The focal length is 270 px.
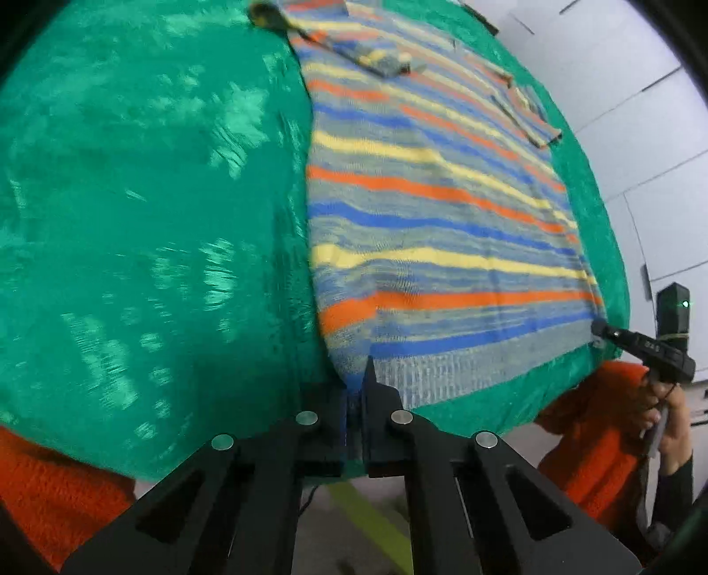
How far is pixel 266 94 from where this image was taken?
0.144 m

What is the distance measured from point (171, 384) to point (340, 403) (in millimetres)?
78

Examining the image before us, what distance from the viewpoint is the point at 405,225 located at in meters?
0.155

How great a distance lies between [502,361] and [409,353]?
3.23 inches

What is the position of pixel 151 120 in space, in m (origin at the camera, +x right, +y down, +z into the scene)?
(-0.126, -0.108, 0.112)

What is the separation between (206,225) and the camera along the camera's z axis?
11.9 centimetres

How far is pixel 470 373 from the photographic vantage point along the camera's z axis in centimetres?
15.3

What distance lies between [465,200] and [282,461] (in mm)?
193

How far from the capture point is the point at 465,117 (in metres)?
0.219

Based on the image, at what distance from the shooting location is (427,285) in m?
0.150

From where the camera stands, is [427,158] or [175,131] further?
[427,158]

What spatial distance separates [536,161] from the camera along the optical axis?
0.882 feet

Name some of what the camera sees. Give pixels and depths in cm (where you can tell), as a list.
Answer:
- orange fleece sleeve (593,434)
- small knitted sweater (443,221): 16.7 cm
- green patterned cloth (155,199): 11.0 cm

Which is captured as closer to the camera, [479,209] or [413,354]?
[413,354]

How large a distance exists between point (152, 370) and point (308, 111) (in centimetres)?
17.7

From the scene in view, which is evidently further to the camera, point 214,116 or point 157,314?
point 214,116

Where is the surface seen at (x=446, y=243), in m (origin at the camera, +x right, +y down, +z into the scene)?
(0.061, -0.031, 0.164)

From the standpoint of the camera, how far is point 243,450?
6.6 centimetres
